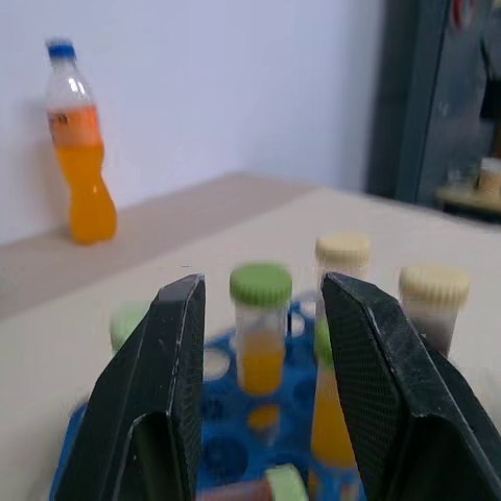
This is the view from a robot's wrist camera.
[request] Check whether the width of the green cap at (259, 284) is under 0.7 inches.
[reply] Nope
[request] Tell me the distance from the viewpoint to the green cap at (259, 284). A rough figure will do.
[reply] About 8 inches
